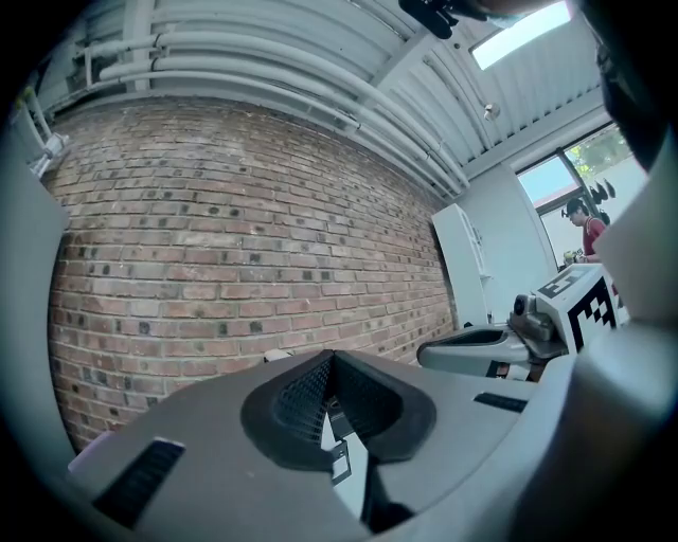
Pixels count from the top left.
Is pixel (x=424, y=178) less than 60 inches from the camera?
no

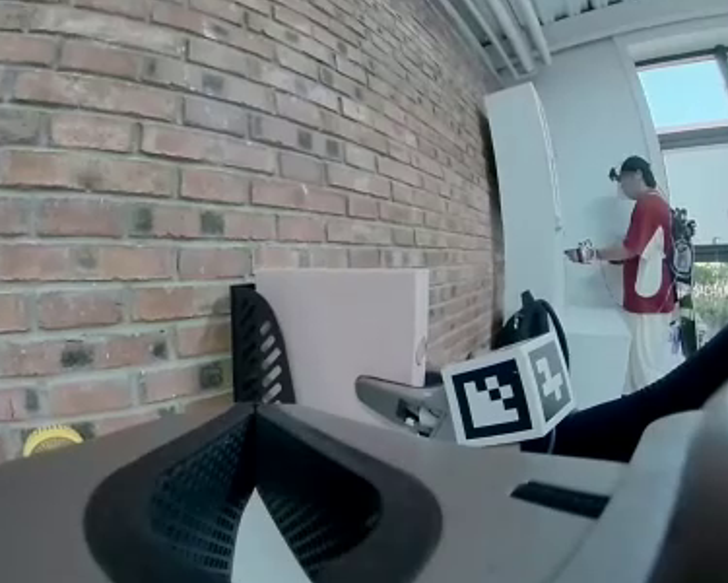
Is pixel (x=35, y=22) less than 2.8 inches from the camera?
no

